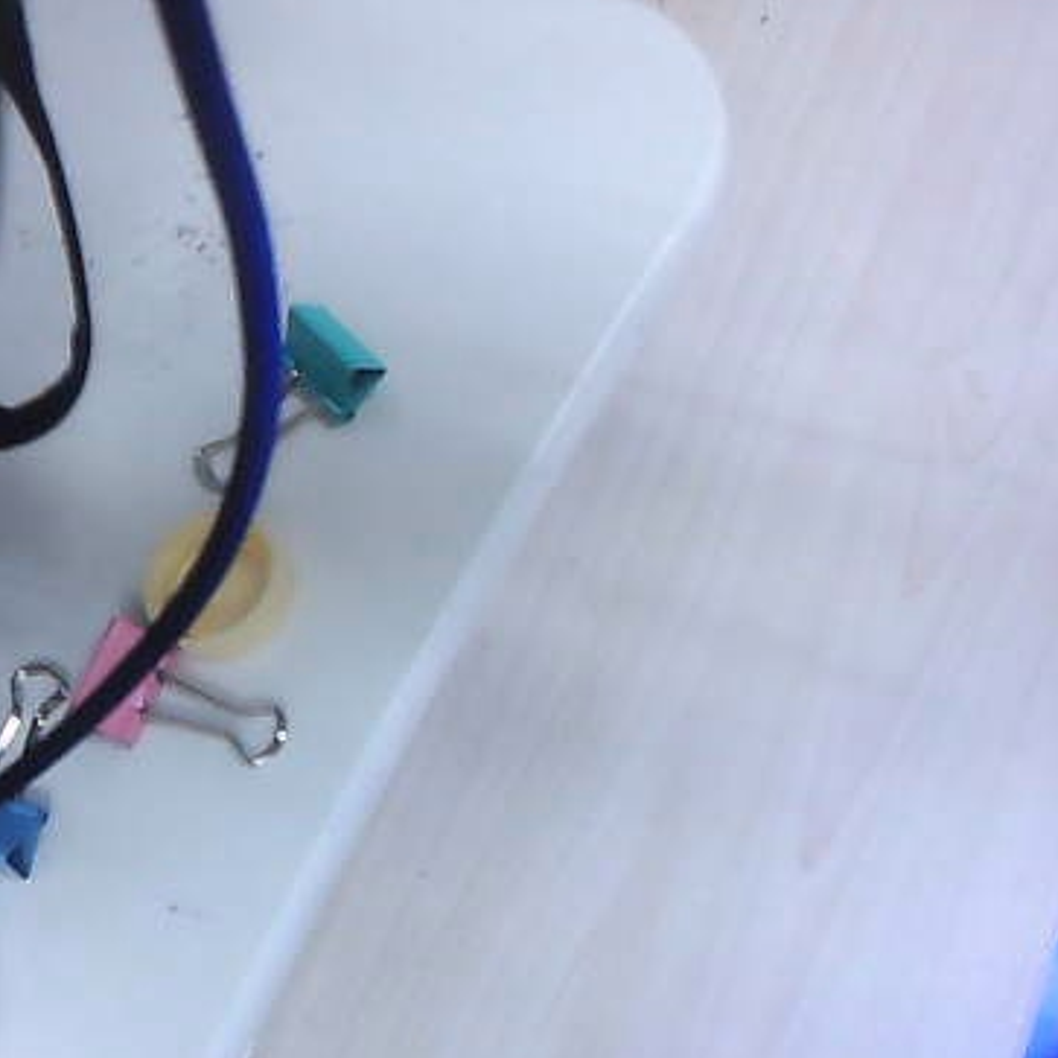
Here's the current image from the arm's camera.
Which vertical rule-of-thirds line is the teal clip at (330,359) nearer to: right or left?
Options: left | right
left
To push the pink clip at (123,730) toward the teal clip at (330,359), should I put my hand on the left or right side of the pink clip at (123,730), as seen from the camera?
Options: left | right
left
